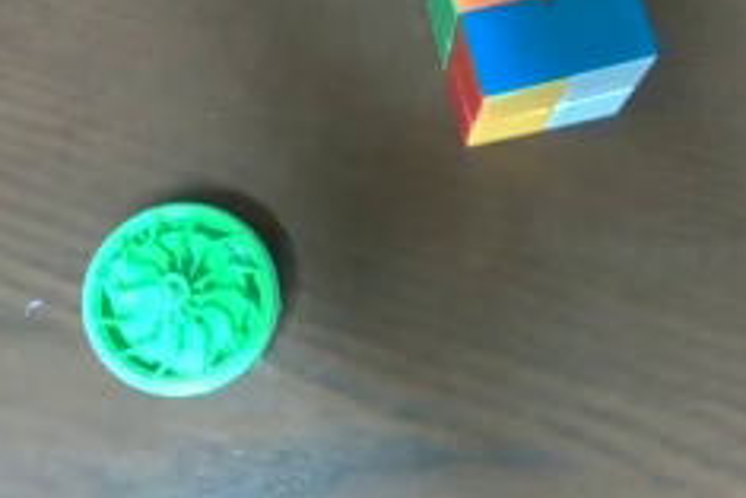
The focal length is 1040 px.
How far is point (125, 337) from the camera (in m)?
0.270
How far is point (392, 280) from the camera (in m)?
0.304
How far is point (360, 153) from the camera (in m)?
0.311
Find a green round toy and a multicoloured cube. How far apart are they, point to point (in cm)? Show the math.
Green round toy: at (179, 277), depth ≈ 27.4 cm
Multicoloured cube: at (538, 17), depth ≈ 27.2 cm
Difference across the image ≈ 11.7 cm
Depth difference = 27.4 - 27.2 = 0.2 cm
Straight-line distance = √(difference across the image² + depth difference²) = √(11.7² + 0.2²) = 11.7 cm
